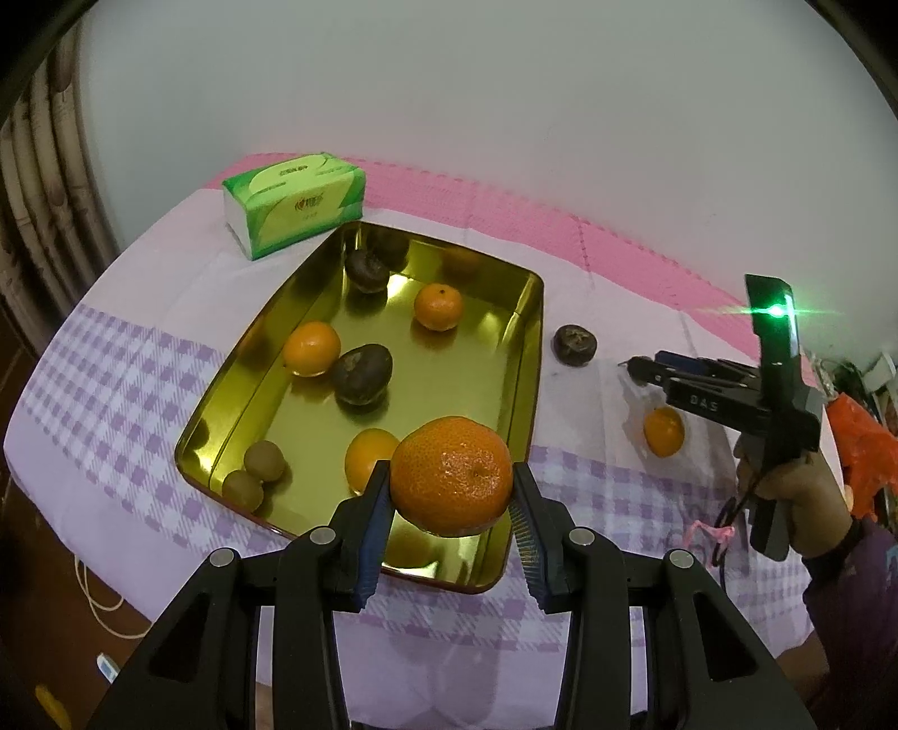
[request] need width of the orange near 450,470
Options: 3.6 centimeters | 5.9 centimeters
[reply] 3.6 centimeters
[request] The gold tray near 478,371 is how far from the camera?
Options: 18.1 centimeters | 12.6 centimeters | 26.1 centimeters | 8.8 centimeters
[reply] 26.1 centimeters
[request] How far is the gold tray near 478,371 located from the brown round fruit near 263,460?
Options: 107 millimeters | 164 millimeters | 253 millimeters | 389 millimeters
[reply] 164 millimeters
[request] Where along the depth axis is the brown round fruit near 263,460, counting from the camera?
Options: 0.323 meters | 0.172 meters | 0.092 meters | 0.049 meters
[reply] 0.172 meters
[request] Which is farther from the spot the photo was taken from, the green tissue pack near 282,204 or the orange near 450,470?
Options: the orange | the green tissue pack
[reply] the green tissue pack
